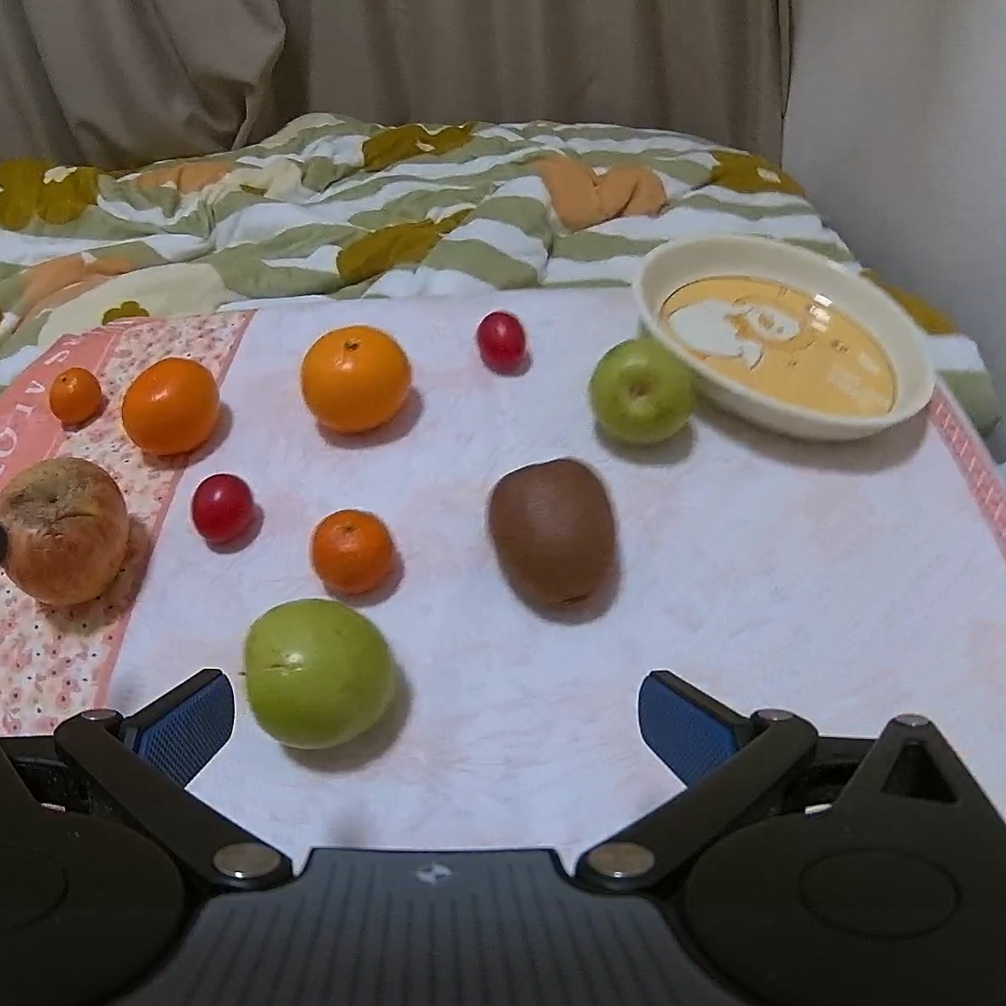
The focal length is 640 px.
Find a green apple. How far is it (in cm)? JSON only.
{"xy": [320, 668], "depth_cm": 20.5}
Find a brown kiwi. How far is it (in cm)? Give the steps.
Location: (552, 526)
Opposite edges: (535, 464), (573, 605)
Span in pixels = √((573 - 535)² + (605 - 464)²) = 146 px
Physical span ≈ 6.0 cm
Distance = focal length · physical span / span in pixels = 640 · 6.0 / 146 = 26.3 cm
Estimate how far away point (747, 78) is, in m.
1.066
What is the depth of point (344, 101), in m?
1.243
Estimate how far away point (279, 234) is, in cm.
87.6
